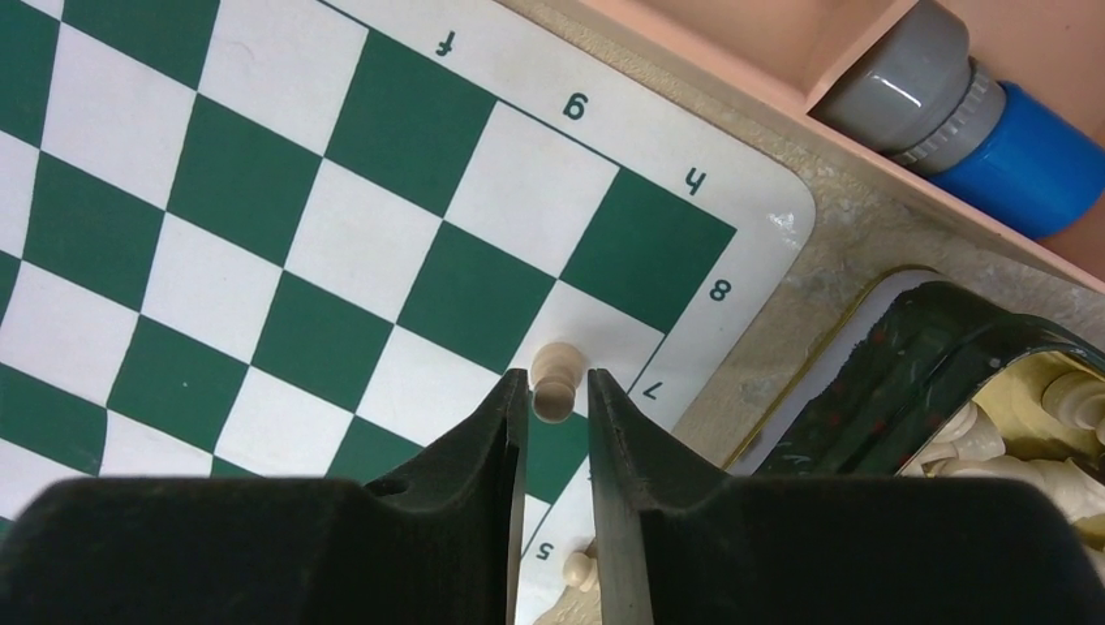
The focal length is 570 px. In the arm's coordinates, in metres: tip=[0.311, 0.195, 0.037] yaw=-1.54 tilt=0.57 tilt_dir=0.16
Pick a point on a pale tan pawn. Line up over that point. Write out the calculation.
Pale tan pawn: pixel (558, 367)
Spot straight below the gripper: (561, 358)
Offset right in the picture ≈ 0.000 m
Offset up in the picture ≈ -0.004 m
Picture right, in the arm's axes = (cos(yaw), sin(yaw)) = (cos(-1.54), sin(-1.54)) = (0.031, -1.000)
Picture up, in the arm's axes = (-sin(yaw), cos(yaw)) = (1.000, 0.031)
Move = offset right * picture right + offset up * picture up = 0.000 * (0.031, -1.000) + (-0.004) * (1.000, 0.031) = (-0.004, 0.000) m
Goal = tip + move = (0.311, 0.195) + (-0.004, 0.000) = (0.307, 0.195) m
Length of the move = sqrt((-0.004)^2 + 0.000^2) = 0.004 m
Lined up to begin with (within 0.02 m)? 0.004 < 0.02, so yes
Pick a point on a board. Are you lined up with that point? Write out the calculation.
Board: pixel (347, 195)
Spot straight below the gripper: (561, 358)
Offset right in the picture ≈ -0.062 m
Offset up in the picture ≈ 0.045 m
Picture right, in the arm's axes = (cos(yaw), sin(yaw)) = (cos(-1.54), sin(-1.54)) = (0.031, -1.000)
Picture up, in the arm's axes = (-sin(yaw), cos(yaw)) = (1.000, 0.031)
Move = offset right * picture right + offset up * picture up = -0.062 * (0.031, -1.000) + 0.045 * (1.000, 0.031) = (0.043, 0.063) m
Goal = tip + move = (0.311, 0.195) + (0.043, 0.063) = (0.354, 0.258) m
Length of the move = sqrt(0.043^2 + 0.063^2) = 0.076 m
Lined up (within 0.02 m)? 0.076 >= 0.02, so no
